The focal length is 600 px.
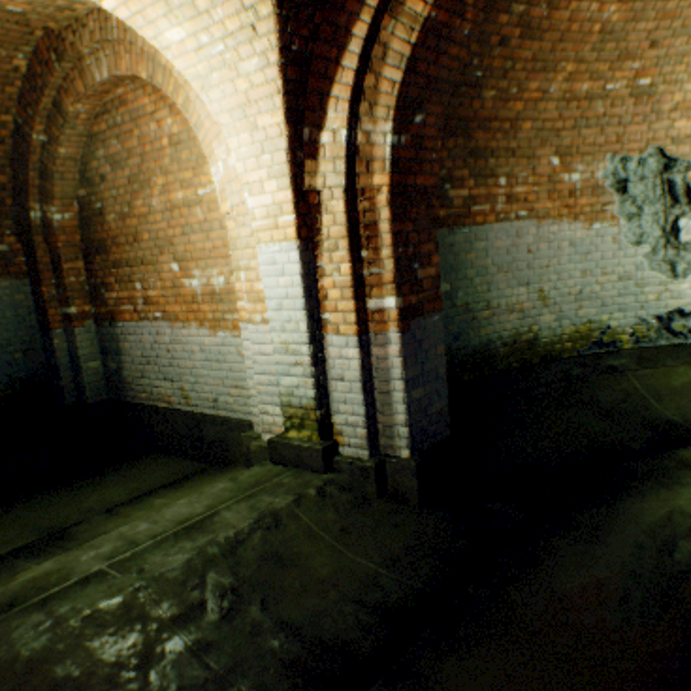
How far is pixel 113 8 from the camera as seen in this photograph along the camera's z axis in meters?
4.55

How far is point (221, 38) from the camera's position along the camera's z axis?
432cm

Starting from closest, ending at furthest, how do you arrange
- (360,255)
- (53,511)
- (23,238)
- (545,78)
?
(360,255) → (53,511) → (545,78) → (23,238)

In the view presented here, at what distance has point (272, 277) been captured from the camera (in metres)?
4.94

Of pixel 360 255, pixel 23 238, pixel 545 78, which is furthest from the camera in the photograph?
pixel 23 238

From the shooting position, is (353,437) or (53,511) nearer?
(353,437)

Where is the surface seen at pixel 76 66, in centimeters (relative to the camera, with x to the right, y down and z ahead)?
(-287, -295, 651)

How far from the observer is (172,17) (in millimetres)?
4395

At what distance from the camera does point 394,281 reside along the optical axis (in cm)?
455

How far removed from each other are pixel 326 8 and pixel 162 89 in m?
2.18

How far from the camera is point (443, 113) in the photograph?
4759 mm

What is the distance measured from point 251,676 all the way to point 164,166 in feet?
16.9

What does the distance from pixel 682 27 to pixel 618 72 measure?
0.67 m

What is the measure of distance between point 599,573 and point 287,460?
253 cm

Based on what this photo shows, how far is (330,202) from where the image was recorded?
4.59m

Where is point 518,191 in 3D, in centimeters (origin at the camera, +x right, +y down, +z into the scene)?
(189, -167, 669)

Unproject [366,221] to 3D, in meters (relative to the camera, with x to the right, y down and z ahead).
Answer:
(0.15, -0.93, 4.61)

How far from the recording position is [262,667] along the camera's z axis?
3109 mm

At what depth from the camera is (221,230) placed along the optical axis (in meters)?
6.07

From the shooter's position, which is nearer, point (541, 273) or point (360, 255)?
point (360, 255)

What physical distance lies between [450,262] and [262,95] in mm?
2669

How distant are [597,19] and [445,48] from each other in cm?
267

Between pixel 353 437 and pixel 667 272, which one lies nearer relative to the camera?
pixel 353 437
